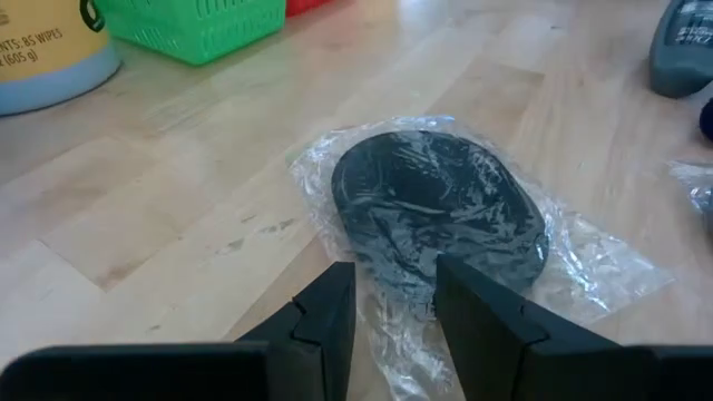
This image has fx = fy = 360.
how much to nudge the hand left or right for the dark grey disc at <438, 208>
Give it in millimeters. 21 mm right.
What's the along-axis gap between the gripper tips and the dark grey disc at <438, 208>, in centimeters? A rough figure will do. Around 4 cm.
